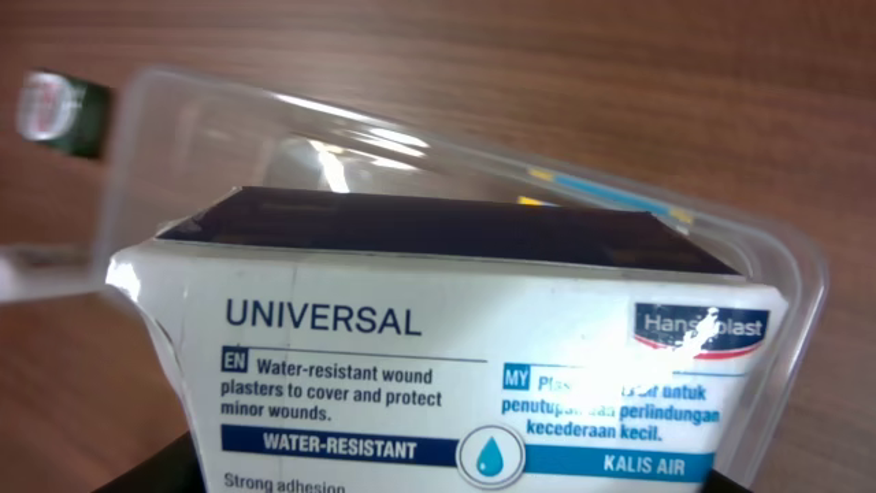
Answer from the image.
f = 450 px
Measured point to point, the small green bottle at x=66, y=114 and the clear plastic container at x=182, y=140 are 106 mm apart.
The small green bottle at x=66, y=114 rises 25 mm from the work surface.
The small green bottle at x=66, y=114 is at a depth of 364 mm.
